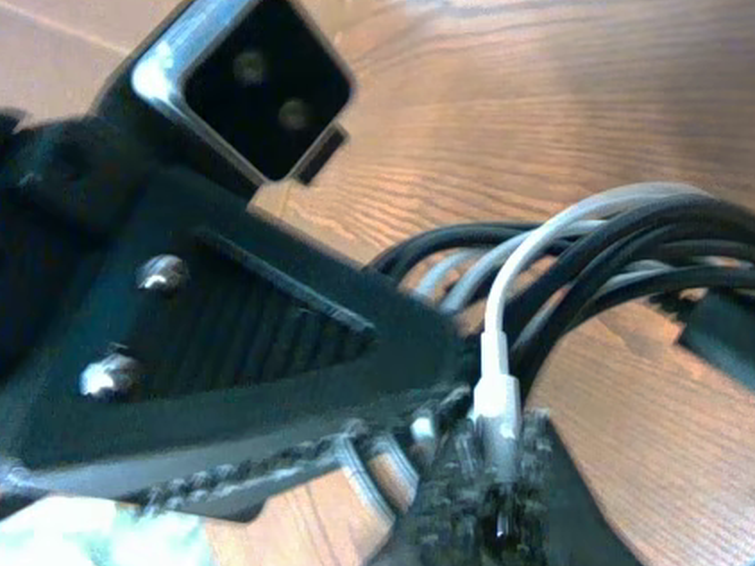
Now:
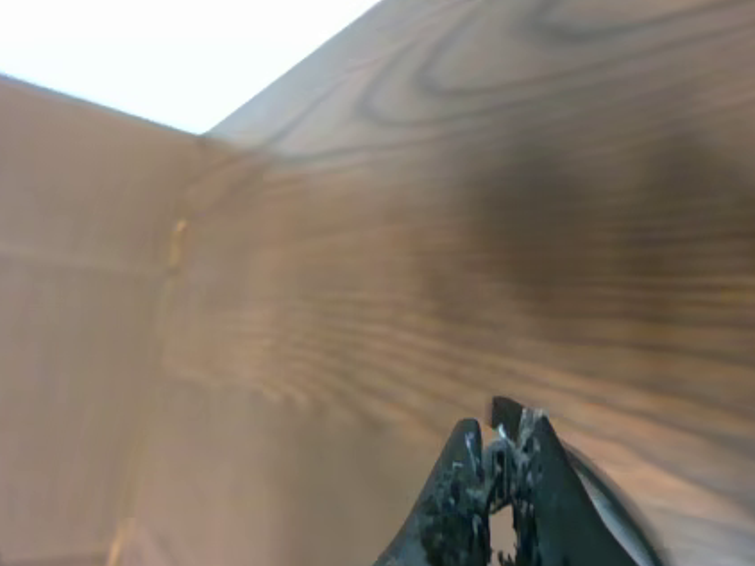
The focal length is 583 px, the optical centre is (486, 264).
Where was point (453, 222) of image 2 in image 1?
[680, 99]
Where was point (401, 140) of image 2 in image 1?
out of view
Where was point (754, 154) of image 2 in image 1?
out of view
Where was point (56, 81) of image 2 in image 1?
out of view
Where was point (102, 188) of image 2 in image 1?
hidden
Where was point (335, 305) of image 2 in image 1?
[501, 176]
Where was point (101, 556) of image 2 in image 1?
hidden
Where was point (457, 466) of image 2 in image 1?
on the gripper
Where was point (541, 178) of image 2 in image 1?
out of view
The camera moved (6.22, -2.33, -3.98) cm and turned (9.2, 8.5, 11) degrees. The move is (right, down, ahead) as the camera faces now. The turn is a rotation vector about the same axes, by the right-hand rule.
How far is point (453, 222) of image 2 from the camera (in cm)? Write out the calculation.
In image 1: (680, 99)
Lens distortion: small
With the camera's turn undone = (680, 99) rotated by (-9.2, -8.5, -11) degrees = (560, 176)
Shift in x = 560 − 453 = 107 px
Pixels from centre = 560 − 486 = 74 px
Depth = (focal length × move right − pixels from centre × move ahead) ÷ shift = (583 × 6.22 − 74 × (-3.98)) ÷ 107 = (3626.26 − (-294.52)) ÷ 107 = 3920.78 ÷ 107 = 36.6 cm
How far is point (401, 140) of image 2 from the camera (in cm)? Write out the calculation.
In image 1: out of view, so can't triangulate
Depth ≈ 43.2 cm
